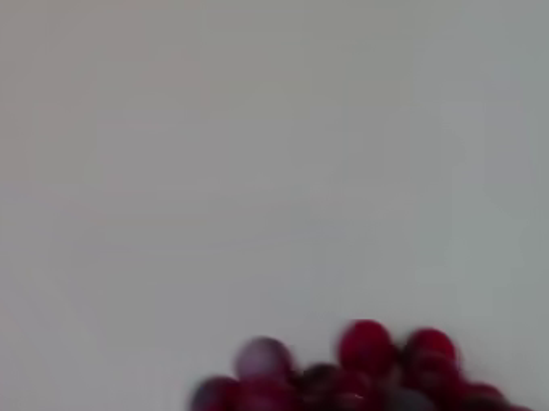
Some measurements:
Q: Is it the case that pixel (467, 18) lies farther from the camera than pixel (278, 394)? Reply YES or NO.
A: YES
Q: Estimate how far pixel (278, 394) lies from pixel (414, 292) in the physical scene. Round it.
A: 0.07 meters
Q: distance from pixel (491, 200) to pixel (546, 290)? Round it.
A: 0.04 meters
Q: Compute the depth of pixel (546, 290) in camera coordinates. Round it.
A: 0.31 meters
